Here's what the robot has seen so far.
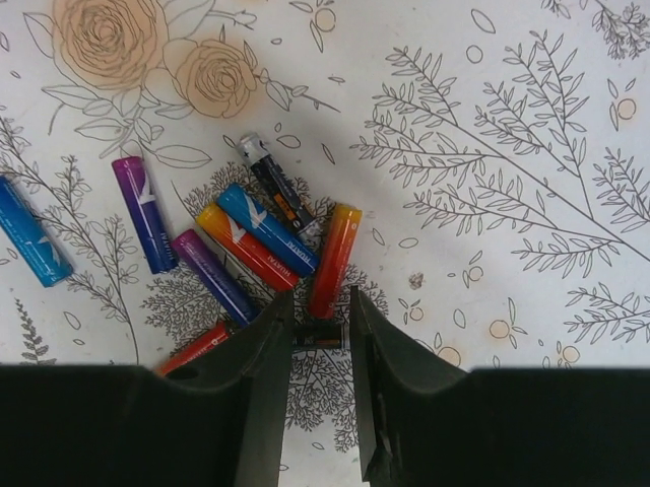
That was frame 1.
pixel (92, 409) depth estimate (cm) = 3.2
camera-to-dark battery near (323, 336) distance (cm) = 15.5
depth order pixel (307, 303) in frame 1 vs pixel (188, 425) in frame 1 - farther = pixel (307, 303) in frame 1
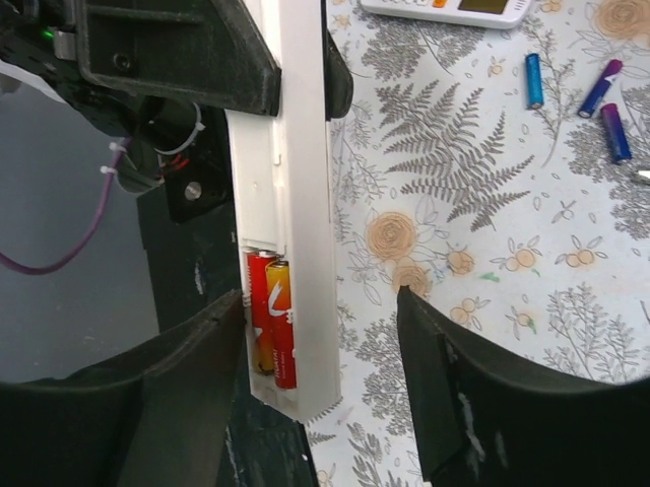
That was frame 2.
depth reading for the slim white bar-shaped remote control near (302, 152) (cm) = 12.1
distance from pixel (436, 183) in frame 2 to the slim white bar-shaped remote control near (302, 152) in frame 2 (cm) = 21.7
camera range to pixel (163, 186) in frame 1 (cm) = 14.9
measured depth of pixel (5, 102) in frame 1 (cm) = 14.2
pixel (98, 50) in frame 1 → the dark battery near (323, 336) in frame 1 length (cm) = 13.2
